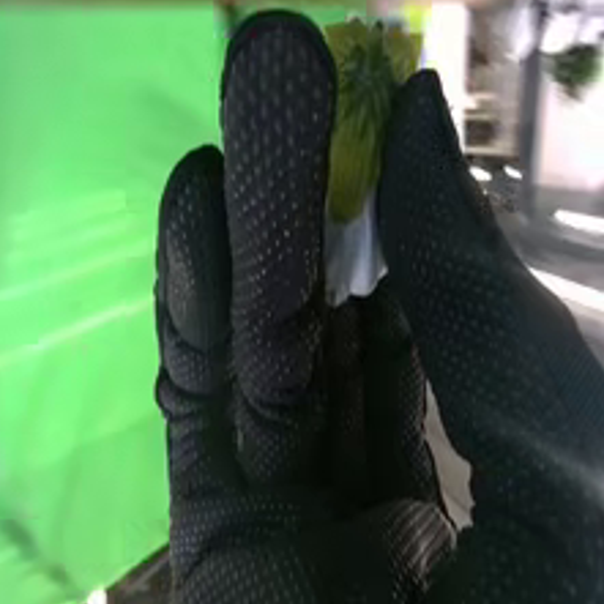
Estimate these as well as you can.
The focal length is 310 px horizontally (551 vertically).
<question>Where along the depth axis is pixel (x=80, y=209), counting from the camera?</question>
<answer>about 92.7 centimetres</answer>
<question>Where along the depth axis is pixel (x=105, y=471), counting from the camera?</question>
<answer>about 108.9 centimetres</answer>
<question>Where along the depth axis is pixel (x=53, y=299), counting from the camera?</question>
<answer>about 93.2 centimetres</answer>
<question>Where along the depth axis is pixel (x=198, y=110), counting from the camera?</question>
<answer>about 104.3 centimetres</answer>
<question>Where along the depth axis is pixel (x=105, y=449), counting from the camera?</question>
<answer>about 107.7 centimetres</answer>
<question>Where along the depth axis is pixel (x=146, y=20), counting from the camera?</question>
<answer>about 92.4 centimetres</answer>
